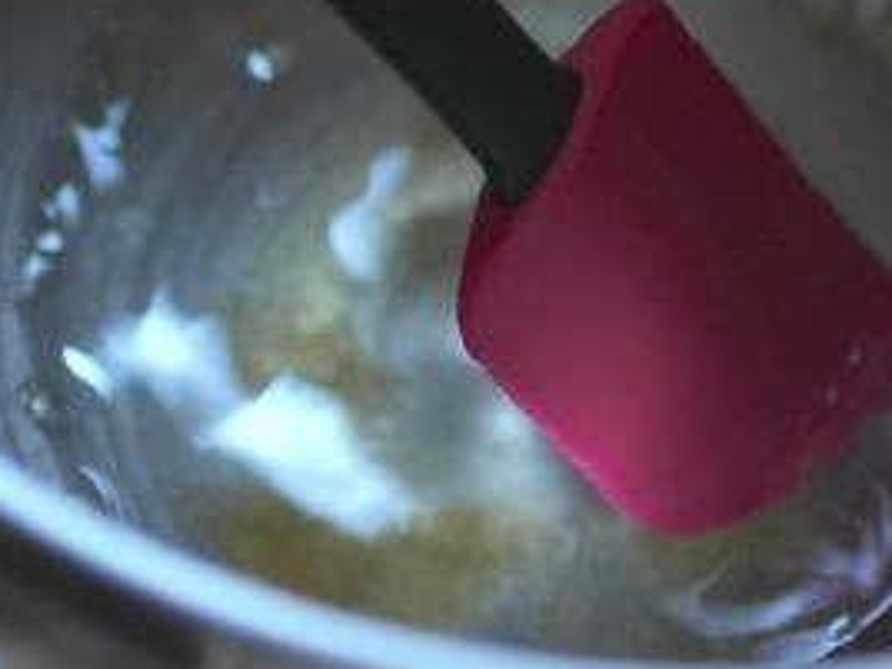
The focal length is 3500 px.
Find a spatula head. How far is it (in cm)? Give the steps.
Position in the image: (687, 291)
Edges: (574, 51), (780, 490)
Size in the image = sqrt((780 - 574)^2 + (490 - 51)^2) = 485 px
True size ≈ 7.2 cm
Distance = focal length * true size / size in the image = 3500 * 7.2 / 485 = 52.0 cm
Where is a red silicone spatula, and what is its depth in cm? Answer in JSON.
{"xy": [574, 154], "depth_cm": 50.6}
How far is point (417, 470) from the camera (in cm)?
52.3
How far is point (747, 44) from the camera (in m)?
0.580
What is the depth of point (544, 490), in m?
0.522
